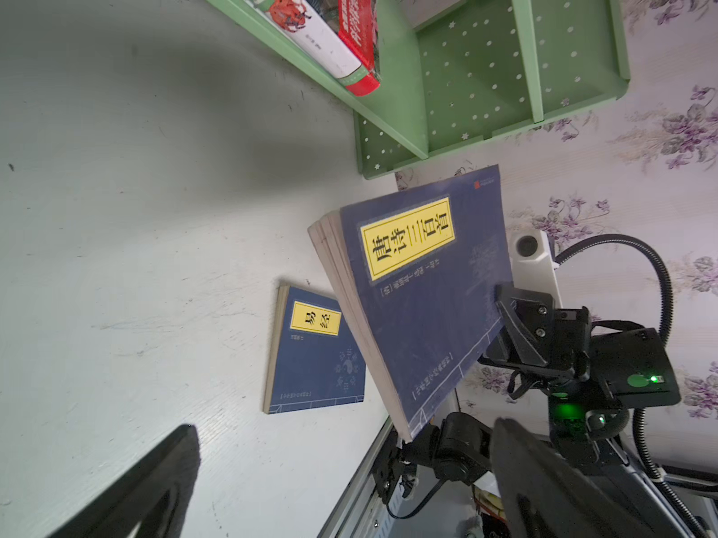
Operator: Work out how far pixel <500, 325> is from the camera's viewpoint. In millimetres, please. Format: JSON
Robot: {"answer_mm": 285}
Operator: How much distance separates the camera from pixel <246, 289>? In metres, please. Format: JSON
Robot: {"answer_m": 0.315}
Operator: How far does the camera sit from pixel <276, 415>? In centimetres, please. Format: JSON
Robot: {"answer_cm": 33.3}
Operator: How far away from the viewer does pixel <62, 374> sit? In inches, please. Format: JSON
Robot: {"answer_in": 7.6}
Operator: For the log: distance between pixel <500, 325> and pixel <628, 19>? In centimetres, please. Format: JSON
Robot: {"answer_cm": 56.4}
